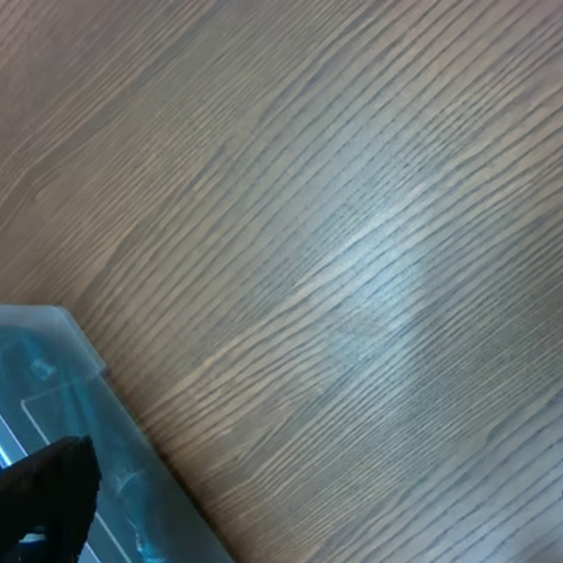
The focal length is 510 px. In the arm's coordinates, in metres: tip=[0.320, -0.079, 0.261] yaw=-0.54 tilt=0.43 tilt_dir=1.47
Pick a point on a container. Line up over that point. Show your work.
Container: pixel (14, 358)
Spot straight below the gripper: (407, 311)
Offset right in the image ≈ -0.263 m
Offset up in the image ≈ -0.030 m
Image right, in the arm's axes = (cos(yaw), sin(yaw)) = (cos(-0.54), sin(-0.54)) = (0.858, -0.514)
Image up, in the arm's axes = (-sin(yaw), cos(yaw)) = (0.514, 0.858)
Move = offset right × image right + offset up × image up = -0.263 × (0.858, -0.514) + (-0.030) × (0.514, 0.858) = (-0.241, 0.109) m
Target = tip + move = (0.320, -0.079) + (-0.241, 0.109) = (0.079, 0.030) m
Distance to move = √((-0.241)² + 0.109²) = 0.265 m
Lined up before the move (within 0.02 m)? 0.265 ≥ 0.02, so no
